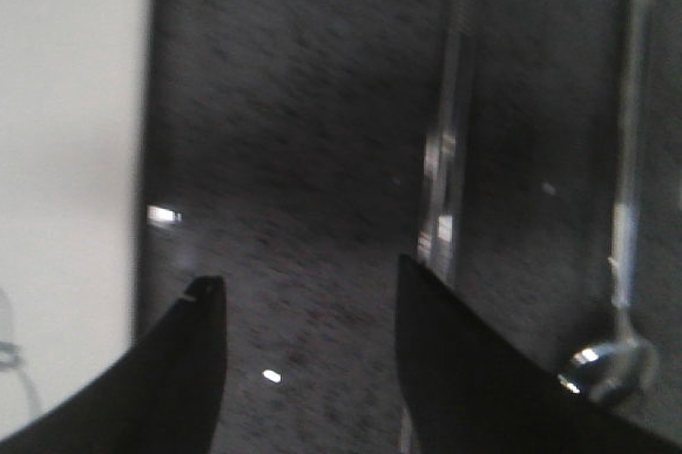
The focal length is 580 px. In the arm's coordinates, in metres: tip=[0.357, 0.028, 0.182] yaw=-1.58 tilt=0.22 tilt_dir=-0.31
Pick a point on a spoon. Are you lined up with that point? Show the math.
Spoon: pixel (615, 368)
Going straight down, the gripper lands at: (300, 227)
Gap right in the image ~ 0.111 m
Gap up in the image ~ -0.057 m
Image right, in the arm's axes = (cos(yaw), sin(yaw)) = (cos(-1.58), sin(-1.58)) = (-0.009, -1.000)
Image up, in the arm's axes = (-sin(yaw), cos(yaw)) = (1.000, -0.009)
Move = gap right * image right + gap up * image up = 0.111 * (-0.009, -1.000) + (-0.057) * (1.000, -0.009) = (-0.058, -0.110) m
Target = tip + move = (0.357, 0.028) + (-0.058, -0.110) = (0.299, -0.082) m
Length of the move = sqrt((-0.058)**2 + (-0.110)**2) = 0.124 m
Lined up (within 0.02 m)? 0.124 >= 0.02, so no
